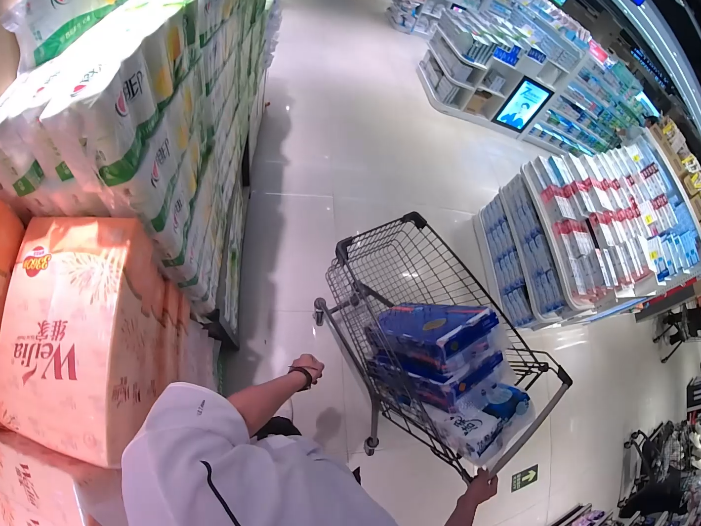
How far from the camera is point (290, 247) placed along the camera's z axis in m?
1.763

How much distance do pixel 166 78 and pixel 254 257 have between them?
138.7 cm

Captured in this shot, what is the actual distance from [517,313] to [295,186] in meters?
1.650

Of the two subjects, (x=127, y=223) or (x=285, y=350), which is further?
(x=285, y=350)

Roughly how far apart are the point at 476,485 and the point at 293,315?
1249 millimetres

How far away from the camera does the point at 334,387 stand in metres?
1.513

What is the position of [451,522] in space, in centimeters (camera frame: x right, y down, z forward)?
(23.3, 57.6, 46.5)

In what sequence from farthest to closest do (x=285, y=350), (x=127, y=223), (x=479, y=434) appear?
(x=285, y=350) > (x=479, y=434) > (x=127, y=223)

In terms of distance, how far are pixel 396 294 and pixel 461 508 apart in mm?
929

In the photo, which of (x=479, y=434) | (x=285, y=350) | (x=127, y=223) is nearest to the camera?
(x=127, y=223)

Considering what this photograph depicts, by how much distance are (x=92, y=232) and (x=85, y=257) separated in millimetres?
38

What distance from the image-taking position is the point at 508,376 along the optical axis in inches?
28.00

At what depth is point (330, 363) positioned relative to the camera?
155.4 cm

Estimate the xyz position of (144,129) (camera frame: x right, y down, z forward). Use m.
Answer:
(-0.273, -0.183, 0.310)

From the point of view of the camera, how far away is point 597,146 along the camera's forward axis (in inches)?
112.15

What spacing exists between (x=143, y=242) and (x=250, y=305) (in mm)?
1236

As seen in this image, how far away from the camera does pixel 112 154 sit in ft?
0.834

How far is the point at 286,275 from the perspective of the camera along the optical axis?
1.691 metres

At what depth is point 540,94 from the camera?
8.090 feet

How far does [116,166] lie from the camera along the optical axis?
27.2cm

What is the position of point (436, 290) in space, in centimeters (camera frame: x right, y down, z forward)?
(34.1, 10.7, 117.7)

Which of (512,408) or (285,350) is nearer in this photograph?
(512,408)
